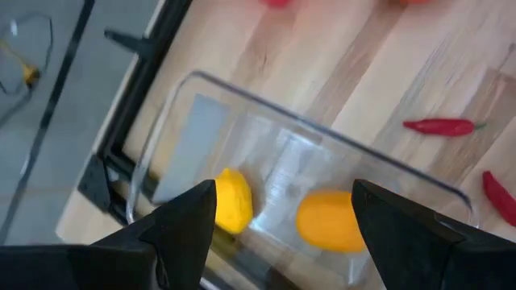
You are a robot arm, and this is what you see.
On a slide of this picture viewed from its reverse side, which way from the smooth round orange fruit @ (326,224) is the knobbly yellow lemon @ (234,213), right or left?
right
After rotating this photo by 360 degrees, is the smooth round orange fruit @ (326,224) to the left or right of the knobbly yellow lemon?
right
